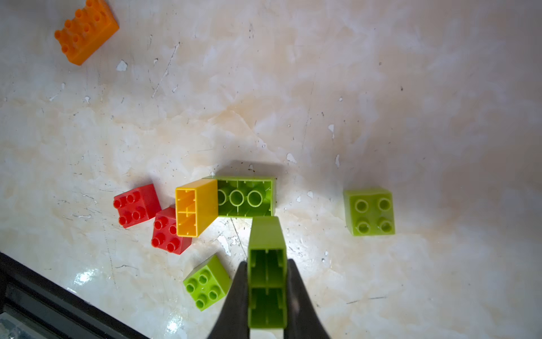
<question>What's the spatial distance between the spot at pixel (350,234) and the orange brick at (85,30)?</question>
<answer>Around 31.9 cm, point to point.</answer>
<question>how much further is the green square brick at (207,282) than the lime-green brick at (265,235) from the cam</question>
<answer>8.6 cm behind.</answer>
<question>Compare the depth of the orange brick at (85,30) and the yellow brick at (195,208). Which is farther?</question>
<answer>Probably the orange brick.</answer>
